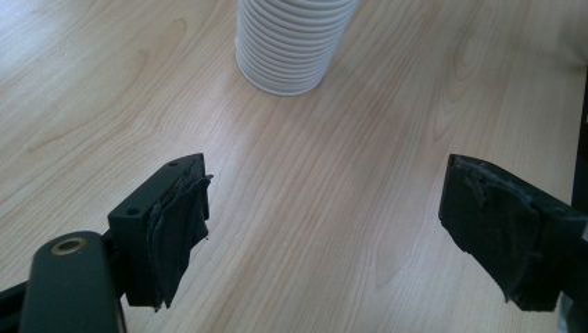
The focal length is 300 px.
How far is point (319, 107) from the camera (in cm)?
23.2
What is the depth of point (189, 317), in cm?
16.3
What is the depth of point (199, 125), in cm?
20.6
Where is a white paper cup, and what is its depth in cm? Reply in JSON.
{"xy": [290, 31], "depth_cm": 17.2}
